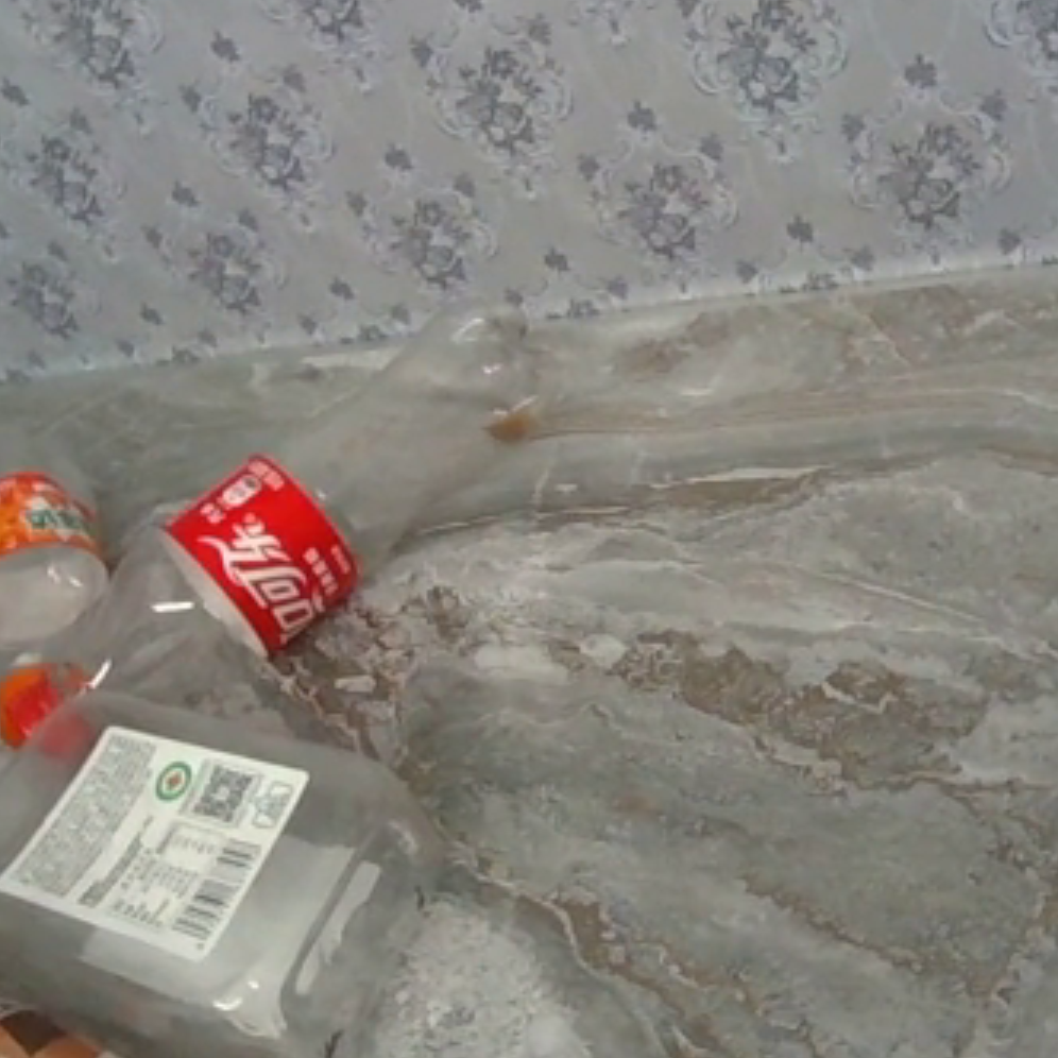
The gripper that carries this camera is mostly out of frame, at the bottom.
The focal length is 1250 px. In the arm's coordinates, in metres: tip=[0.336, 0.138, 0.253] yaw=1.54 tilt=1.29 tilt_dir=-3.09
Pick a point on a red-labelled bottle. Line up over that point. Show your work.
Red-labelled bottle: pixel (262, 552)
Going straight down, the gripper lands: below the image
Offset right in the image ≈ -0.168 m
Offset up in the image ≈ 0.280 m
Image right, in the arm's axes = (cos(yaw), sin(yaw)) = (cos(1.54), sin(1.54)) = (0.031, 1.000)
Image up, in the arm's axes = (-sin(yaw), cos(yaw)) = (-1.000, 0.031)
Move = offset right · image right + offset up · image up = -0.168 · (0.031, 1.000) + 0.280 · (-1.000, 0.031) = (-0.285, -0.159) m
Target = tip + move = (0.336, 0.138) + (-0.285, -0.159) = (0.051, -0.021) m
Length of the move = √((-0.285)² + (-0.159)²) = 0.326 m
Lined up before the move (within 0.02 m)? 0.326 ≥ 0.02, so no
